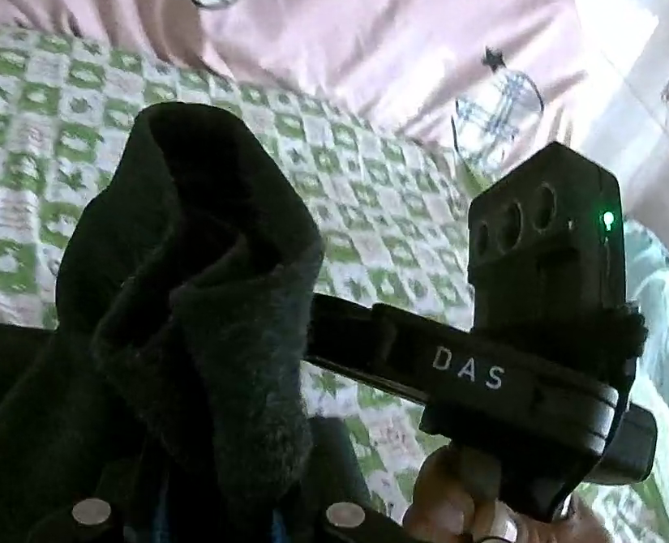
Measured from the camera, the closer of the spot at (516, 155) and the spot at (498, 215) is the spot at (498, 215).
Between the spot at (605, 414) and the spot at (363, 119), the distance is 60.8 centimetres.
Seen from the camera, the spot at (129, 518) lies at a depth of 7.1 centimetres.
The spot at (513, 74) lies at roughly 75.6 centimetres from the camera.
The spot at (363, 119) lies at roughly 67.7 centimetres from the camera.
Measured from the camera, the spot at (36, 196) is 31.4 centimetres away.
From the lens, the spot at (605, 414) is about 12.3 centimetres away.
